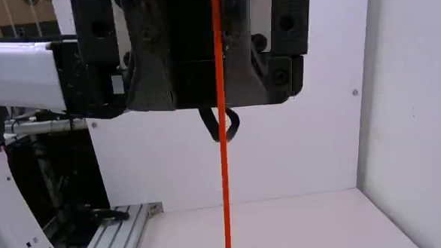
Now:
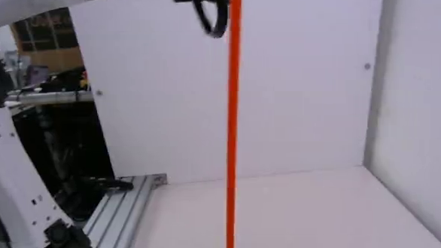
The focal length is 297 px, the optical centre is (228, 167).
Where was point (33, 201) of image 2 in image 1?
[28, 244]
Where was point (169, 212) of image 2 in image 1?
[165, 242]
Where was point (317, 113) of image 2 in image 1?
[309, 138]
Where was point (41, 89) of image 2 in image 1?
[35, 118]
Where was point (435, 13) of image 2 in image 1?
[415, 45]
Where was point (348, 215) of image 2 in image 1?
[344, 239]
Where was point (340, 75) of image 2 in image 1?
[329, 101]
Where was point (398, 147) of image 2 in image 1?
[389, 170]
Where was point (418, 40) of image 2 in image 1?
[401, 69]
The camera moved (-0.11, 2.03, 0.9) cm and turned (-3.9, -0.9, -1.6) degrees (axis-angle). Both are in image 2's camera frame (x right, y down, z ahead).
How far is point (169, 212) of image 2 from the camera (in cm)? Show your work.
In image 1: (165, 242)
Lens distortion: small
Corrected for the turn = (165, 242) rotated by (3.9, 0.9, 1.6) degrees = (169, 219)
Shift in y = 219 - 212 = 7 px, too small to triangulate
Depth by eye: about 78.7 cm
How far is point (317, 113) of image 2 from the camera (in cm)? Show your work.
In image 1: (309, 138)
Lens distortion: small
Corrected for the turn = (309, 138) rotated by (3.9, 0.9, 1.6) degrees = (316, 120)
Shift in y = 120 - 113 = 7 px, too small to triangulate
Depth by eye: about 85.6 cm
